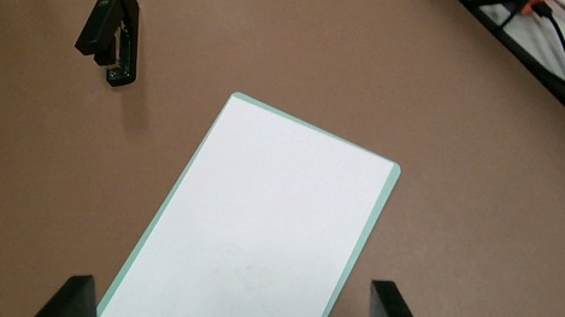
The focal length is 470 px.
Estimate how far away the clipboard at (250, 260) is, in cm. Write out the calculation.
Physical span ≈ 22.0 cm
Edges: (156, 213), (334, 303)
Apparent span = √((334 - 156)² + (303 - 213)²) = 199 px
Depth = focal length · physical span / apparent span = 470 · 22.0 / 199 = 52.0 cm
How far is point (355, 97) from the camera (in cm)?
53.9
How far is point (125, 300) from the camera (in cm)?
50.3
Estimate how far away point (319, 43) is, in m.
0.578
